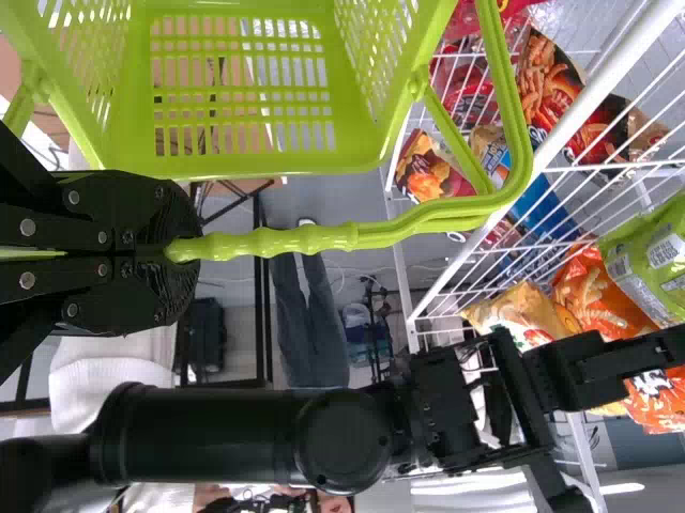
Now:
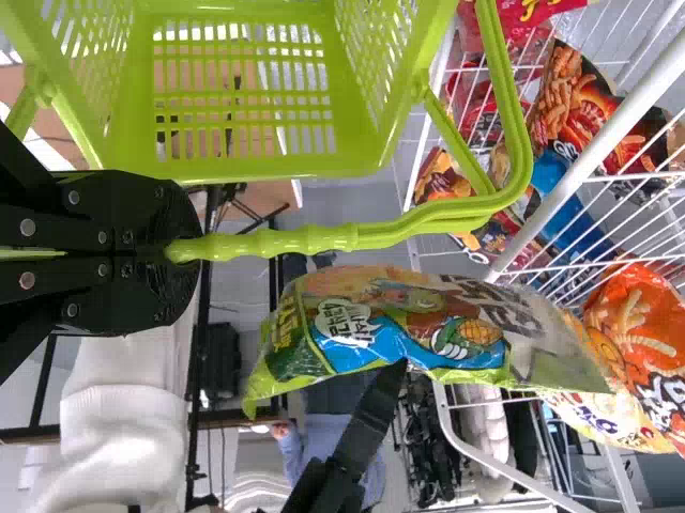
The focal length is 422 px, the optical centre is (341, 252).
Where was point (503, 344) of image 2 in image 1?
moved
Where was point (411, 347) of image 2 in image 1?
moved
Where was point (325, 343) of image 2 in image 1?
moved
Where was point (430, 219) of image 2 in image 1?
moved
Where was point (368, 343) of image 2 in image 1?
moved
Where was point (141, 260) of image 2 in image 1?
on the gripper
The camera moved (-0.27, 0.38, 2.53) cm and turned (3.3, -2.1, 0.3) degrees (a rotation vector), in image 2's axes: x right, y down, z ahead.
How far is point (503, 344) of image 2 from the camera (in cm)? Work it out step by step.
Same point in image 1: it moved, so can't triangulate
Depth by eye ≈ 25.9 cm
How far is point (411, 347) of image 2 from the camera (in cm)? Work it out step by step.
Same point in image 1: it moved, so can't triangulate
Depth by eye ≈ 25.7 cm
